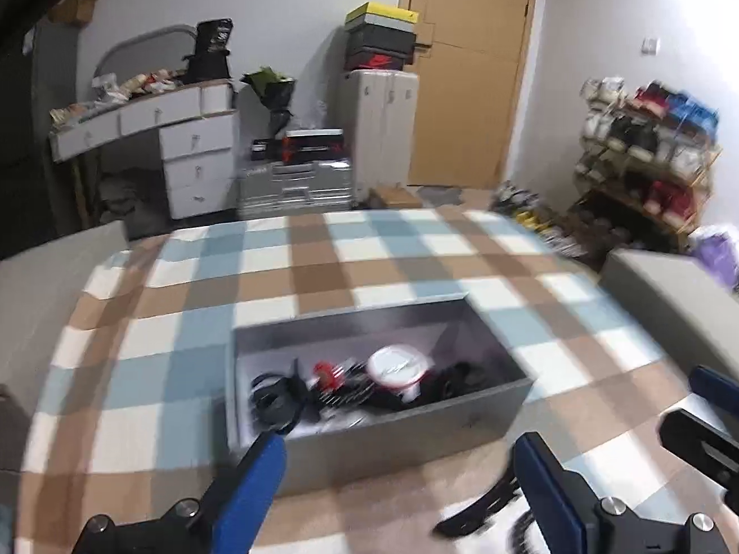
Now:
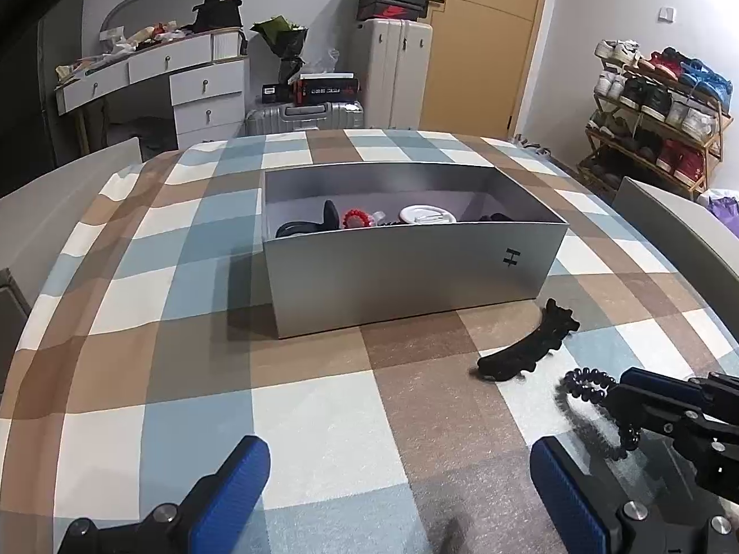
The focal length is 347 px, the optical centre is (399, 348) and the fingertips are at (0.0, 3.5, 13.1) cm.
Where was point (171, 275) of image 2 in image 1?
[157, 416]
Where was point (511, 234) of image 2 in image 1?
[474, 406]
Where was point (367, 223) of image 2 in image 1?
[337, 378]
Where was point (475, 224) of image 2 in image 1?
[435, 407]
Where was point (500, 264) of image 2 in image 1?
[463, 428]
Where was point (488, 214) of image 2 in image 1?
[459, 353]
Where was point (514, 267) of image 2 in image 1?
[478, 426]
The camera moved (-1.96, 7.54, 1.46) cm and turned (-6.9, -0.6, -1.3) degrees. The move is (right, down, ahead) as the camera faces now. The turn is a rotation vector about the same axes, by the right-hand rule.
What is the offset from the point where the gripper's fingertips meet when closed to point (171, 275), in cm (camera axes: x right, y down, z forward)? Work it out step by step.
Same point in image 1: (157, 416)
Lens distortion: too large to triangulate
Depth by eye: about 21.2 cm
Right of the camera: about -16.8 cm
Down from the camera: about -5.4 cm
Offset = (right, down, depth) - fingertips = (-16.8, -5.4, 21.2) - (0.0, 3.5, 13.1) = (-16.8, -8.9, 8.1) cm
Between the fingers? no
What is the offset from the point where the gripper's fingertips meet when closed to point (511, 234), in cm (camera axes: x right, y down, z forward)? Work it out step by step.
Same point in image 1: (474, 406)
Lens distortion: too large to triangulate
Depth by eye: about 18.3 cm
Right of the camera: about 6.4 cm
Down from the camera: about -6.5 cm
Offset = (right, down, depth) - fingertips = (6.4, -6.5, 18.3) - (0.0, 3.5, 13.1) = (6.4, -10.0, 5.2) cm
Between the fingers? no
